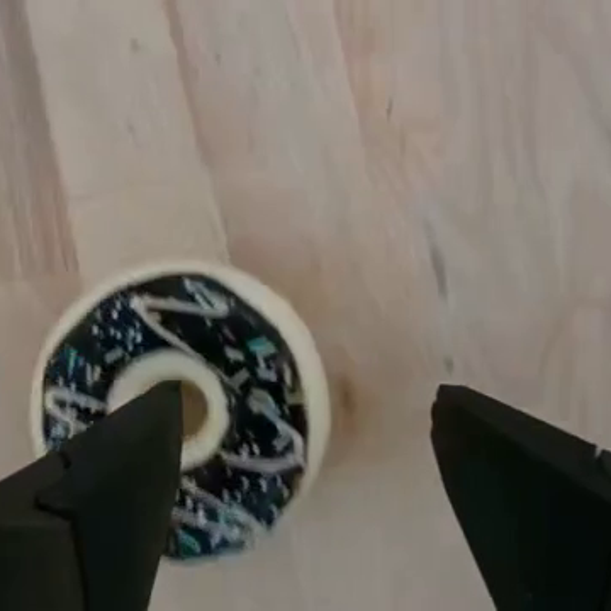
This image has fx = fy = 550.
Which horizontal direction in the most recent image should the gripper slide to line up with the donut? Left
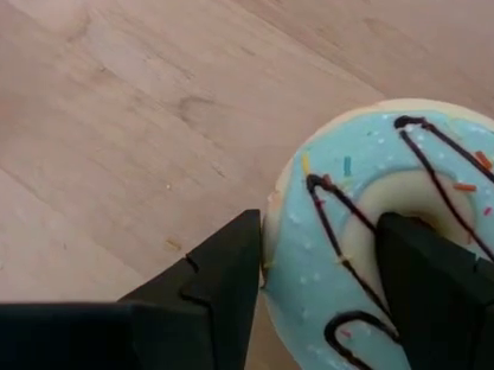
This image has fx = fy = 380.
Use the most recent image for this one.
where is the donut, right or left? Right
